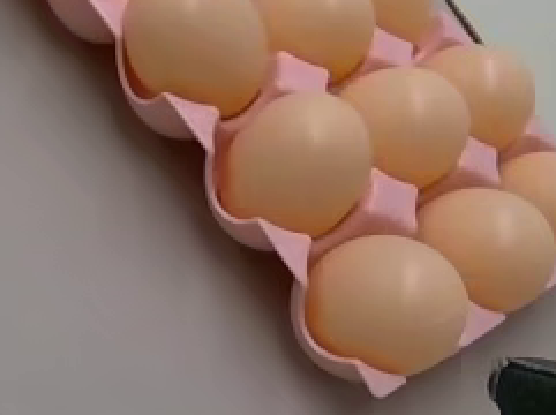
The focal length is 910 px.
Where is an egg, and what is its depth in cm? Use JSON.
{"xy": [384, 300], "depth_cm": 23.7}
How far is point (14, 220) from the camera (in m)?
0.256
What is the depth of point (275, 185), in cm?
24.9
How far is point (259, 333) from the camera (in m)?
0.265
